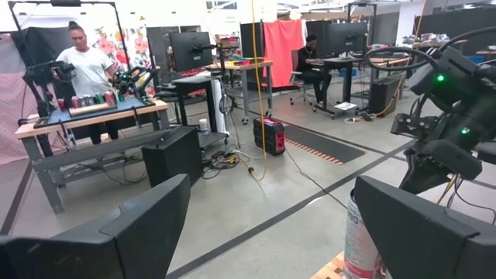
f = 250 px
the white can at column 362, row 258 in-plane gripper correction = 0.148 meters right, 0.220 meters down
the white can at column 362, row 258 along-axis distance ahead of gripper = 0.179 meters
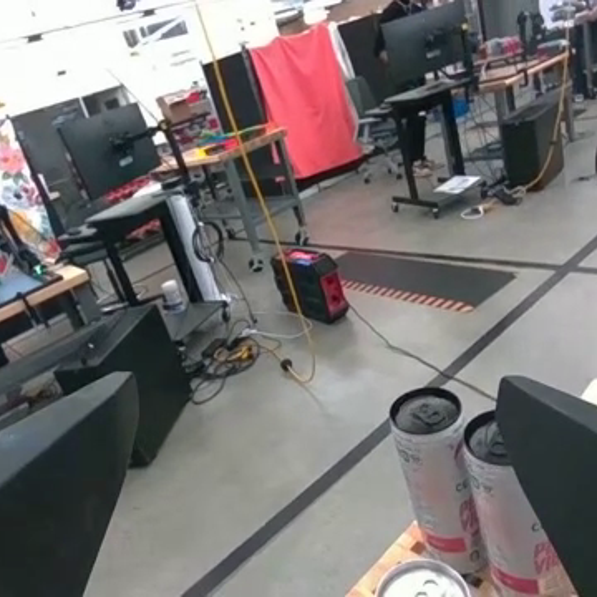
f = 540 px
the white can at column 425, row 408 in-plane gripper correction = 0.108 meters right, 0.161 meters down
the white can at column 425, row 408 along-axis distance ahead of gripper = 0.263 meters
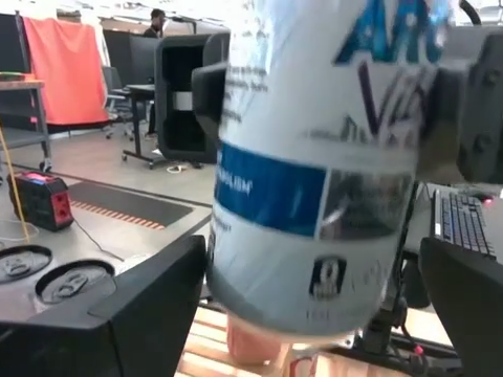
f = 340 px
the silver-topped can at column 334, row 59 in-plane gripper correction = 0.001 meters right, 0.057 meters up
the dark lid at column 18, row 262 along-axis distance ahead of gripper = 0.141 meters
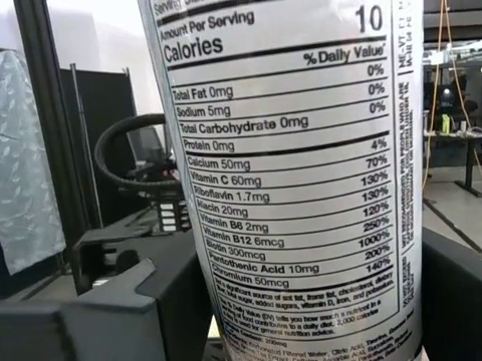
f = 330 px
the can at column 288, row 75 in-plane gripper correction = 0.010 meters left, 0.053 meters up
